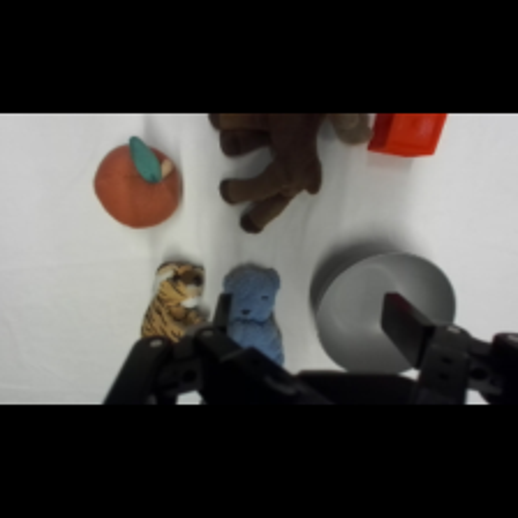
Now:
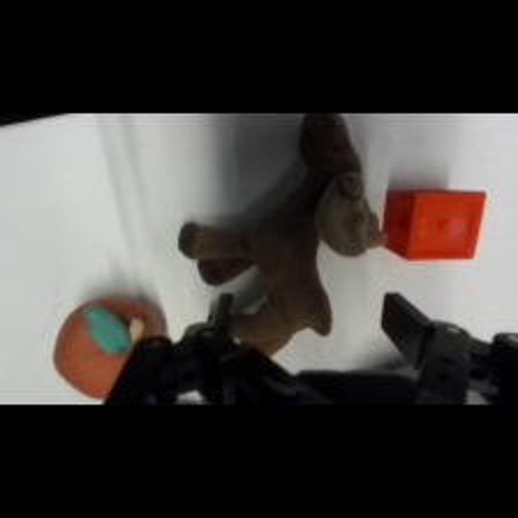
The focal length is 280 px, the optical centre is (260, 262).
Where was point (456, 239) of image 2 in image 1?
[424, 136]
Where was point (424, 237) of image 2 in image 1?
[401, 130]
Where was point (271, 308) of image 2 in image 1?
[277, 165]
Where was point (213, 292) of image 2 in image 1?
[227, 166]
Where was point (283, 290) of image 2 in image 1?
[288, 150]
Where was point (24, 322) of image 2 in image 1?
[62, 166]
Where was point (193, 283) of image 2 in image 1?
[212, 154]
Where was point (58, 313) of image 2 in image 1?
[93, 162]
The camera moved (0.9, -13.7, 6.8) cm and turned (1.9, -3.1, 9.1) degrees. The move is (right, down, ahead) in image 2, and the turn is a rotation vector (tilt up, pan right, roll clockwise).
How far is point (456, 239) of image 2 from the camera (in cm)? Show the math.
Match in image 1: (424, 136)
Lens distortion: small
Corrected for the turn = (424, 136) rotated by (-1.9, 3.1, -9.1) degrees = (420, 117)
Disparity in y = 117 − 239 = -122 px
Pixels from centre = 117 − 262 = -145 px
Depth = (focal length × move down − pixels from centre × move ahead) / disparity = (280 × (-13.7) − (-145) × 6.8) / (-122) = (-3836 − (-986)) / (-122) = -2850 / (-122) = 23.4 cm
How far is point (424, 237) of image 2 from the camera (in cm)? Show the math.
Match in image 1: (401, 130)
Lens distortion: small
Corrected for the turn = (401, 130) rotated by (-1.9, 3.1, -9.1) degrees = (395, 116)
Disparity in y = 116 − 237 = -121 px
Pixels from centre = 116 − 262 = -146 px
Depth = (focal length × move down − pixels from centre × move ahead) / disparity = (280 × (-13.7) − (-146) × 6.8) / (-121) = (-3836 − (-992.8)) / (-121) = -2843.2 / (-121) = 23.5 cm
